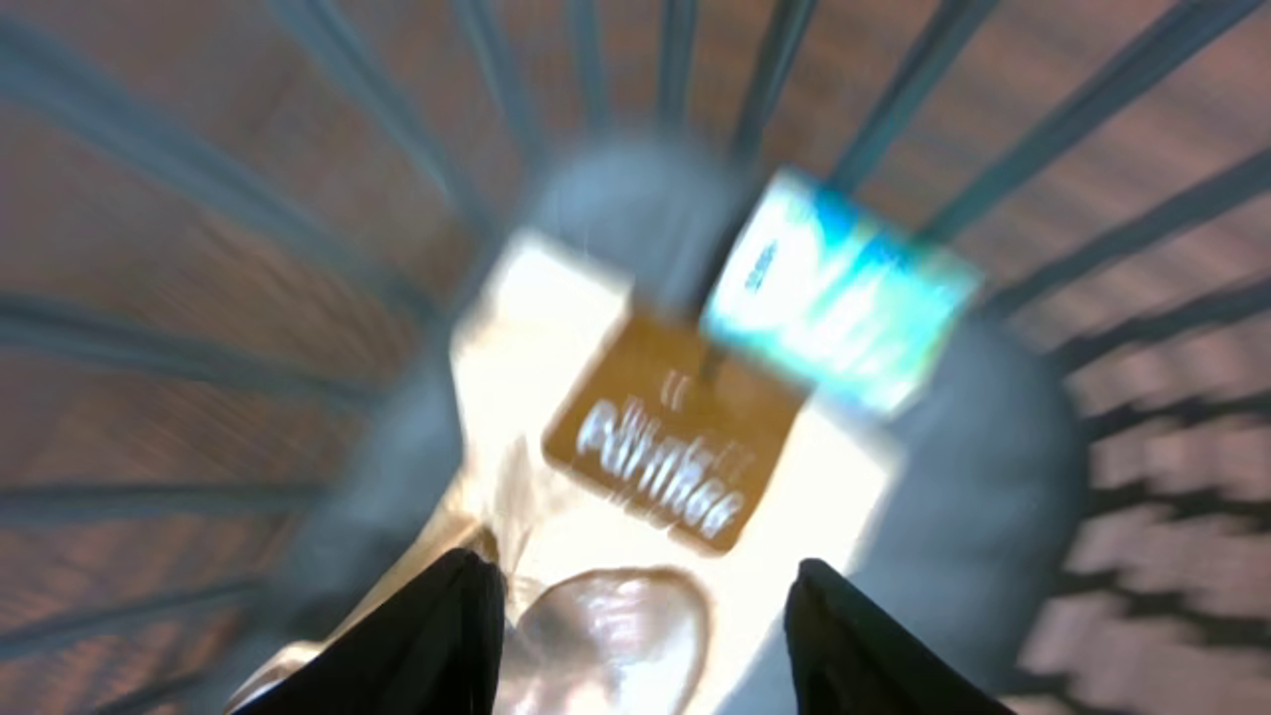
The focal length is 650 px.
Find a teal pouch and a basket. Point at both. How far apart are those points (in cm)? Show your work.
Teal pouch: pixel (845, 298), depth ≈ 22.1 cm
Basket: pixel (934, 82), depth ≈ 15.5 cm
Gap in the image plane ≈ 4.6 cm
Depth gap = 22.1 - 15.5 = 6.6 cm
Distance = √(gap in the image plane² + depth gap²) = √(4.6² + 6.6²) = 8.0 cm
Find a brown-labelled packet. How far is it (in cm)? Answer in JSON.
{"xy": [676, 467], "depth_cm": 21.6}
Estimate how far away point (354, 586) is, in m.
0.232
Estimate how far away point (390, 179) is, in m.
0.171
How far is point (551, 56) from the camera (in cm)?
19.2
